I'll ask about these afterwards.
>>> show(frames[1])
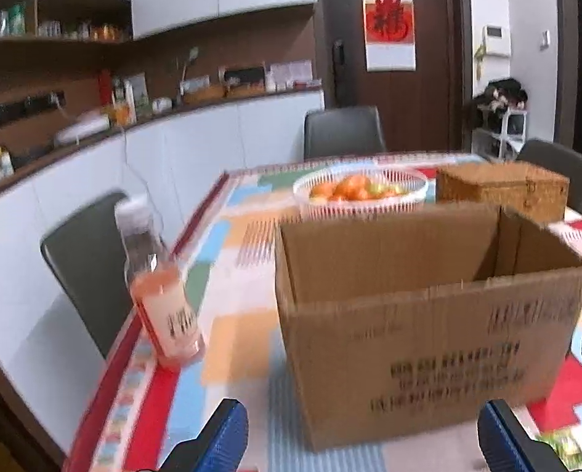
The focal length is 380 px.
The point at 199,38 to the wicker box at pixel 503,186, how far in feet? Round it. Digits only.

7

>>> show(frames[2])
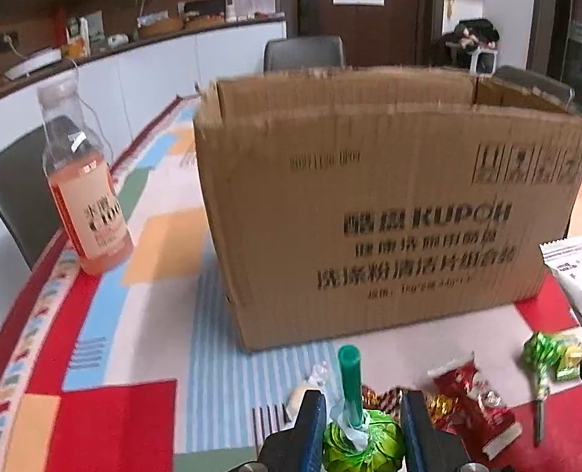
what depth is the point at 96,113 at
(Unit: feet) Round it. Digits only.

5

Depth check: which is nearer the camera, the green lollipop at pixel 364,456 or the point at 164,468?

green lollipop at pixel 364,456

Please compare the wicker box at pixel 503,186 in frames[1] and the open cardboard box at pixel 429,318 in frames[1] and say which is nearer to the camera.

open cardboard box

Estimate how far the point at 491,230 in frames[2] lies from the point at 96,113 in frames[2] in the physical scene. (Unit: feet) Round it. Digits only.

6

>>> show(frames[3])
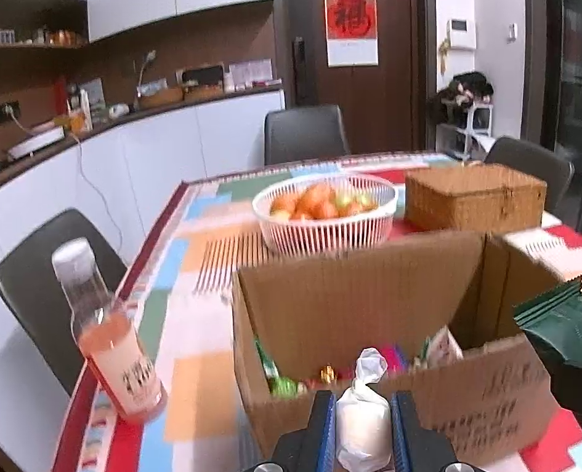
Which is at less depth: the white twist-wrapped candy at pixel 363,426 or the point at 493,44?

white twist-wrapped candy at pixel 363,426

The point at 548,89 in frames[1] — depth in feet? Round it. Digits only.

5

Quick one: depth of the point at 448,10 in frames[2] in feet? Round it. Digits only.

6

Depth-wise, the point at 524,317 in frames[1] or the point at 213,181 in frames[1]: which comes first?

point at 524,317 in frames[1]

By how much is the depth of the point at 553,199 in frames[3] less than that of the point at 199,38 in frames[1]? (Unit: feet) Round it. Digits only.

4

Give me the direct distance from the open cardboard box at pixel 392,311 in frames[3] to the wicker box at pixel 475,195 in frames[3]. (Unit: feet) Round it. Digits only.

1

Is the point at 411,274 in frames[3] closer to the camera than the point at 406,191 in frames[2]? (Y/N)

N

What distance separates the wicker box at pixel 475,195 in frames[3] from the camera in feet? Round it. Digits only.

2

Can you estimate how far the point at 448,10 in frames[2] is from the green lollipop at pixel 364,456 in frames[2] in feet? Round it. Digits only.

8

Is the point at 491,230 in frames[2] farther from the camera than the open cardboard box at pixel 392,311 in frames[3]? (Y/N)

N

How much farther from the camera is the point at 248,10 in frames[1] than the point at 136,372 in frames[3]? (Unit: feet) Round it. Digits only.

5

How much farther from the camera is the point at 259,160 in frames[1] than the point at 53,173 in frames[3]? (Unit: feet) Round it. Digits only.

3

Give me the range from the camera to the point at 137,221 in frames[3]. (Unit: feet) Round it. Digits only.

7

